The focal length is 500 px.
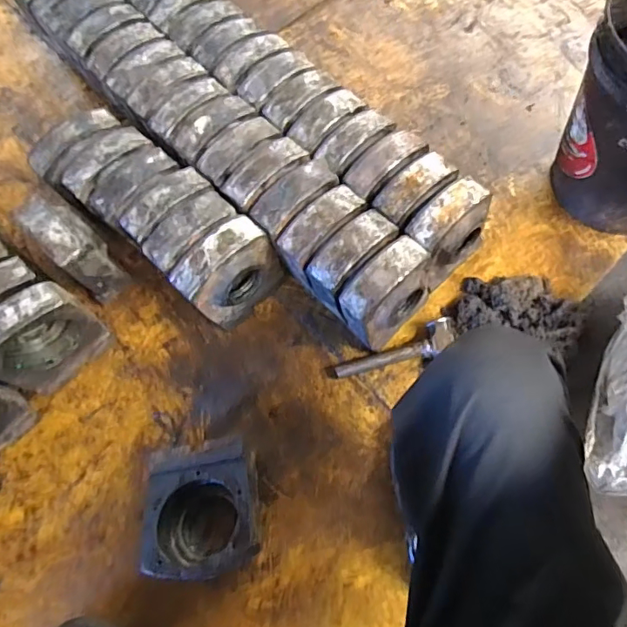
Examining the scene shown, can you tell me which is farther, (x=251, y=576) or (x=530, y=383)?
(x=251, y=576)

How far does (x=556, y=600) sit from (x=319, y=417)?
1.831ft

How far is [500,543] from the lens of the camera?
390 mm

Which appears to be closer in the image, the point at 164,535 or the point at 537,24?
the point at 164,535

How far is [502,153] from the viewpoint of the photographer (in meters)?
1.06

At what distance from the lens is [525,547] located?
0.38m

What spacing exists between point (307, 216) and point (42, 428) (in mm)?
596

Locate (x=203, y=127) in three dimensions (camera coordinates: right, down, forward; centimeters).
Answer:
(-19.3, -34.7, 94.3)

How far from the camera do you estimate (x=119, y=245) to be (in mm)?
1066

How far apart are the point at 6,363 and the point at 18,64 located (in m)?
0.84

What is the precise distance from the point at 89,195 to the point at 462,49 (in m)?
0.92

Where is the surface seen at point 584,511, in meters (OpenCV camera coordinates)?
(0.235, 0.169, 0.403)

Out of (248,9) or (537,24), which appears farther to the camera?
(248,9)

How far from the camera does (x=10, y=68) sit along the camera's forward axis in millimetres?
1304

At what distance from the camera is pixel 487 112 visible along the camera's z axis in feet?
3.56

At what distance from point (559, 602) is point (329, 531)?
504 millimetres

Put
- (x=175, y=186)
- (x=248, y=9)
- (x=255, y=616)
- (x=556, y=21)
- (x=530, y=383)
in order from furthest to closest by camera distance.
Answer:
1. (x=248, y=9)
2. (x=556, y=21)
3. (x=175, y=186)
4. (x=255, y=616)
5. (x=530, y=383)

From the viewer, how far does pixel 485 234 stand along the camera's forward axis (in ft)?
3.21

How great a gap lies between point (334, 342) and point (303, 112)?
1.444 feet

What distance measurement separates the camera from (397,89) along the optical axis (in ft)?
3.80

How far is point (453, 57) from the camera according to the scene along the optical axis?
116.3cm

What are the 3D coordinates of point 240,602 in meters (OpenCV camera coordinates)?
(-0.103, 0.447, 0.821)

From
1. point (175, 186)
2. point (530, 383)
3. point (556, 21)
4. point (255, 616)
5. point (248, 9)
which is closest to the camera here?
point (530, 383)
